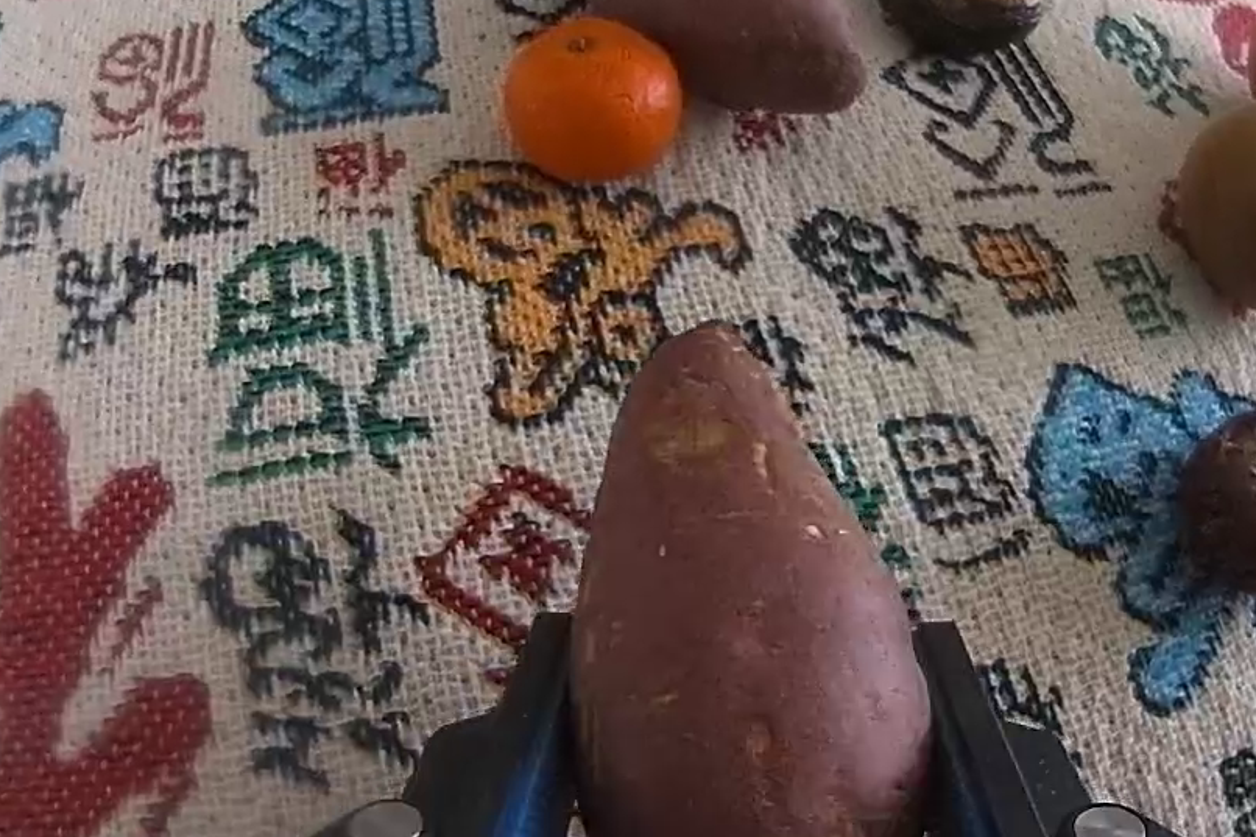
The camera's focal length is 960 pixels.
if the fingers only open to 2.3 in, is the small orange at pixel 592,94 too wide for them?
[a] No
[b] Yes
a

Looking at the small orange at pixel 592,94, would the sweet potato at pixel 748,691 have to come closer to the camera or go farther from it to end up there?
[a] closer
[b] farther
b

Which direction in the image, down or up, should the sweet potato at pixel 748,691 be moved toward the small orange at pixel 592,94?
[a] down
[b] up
b

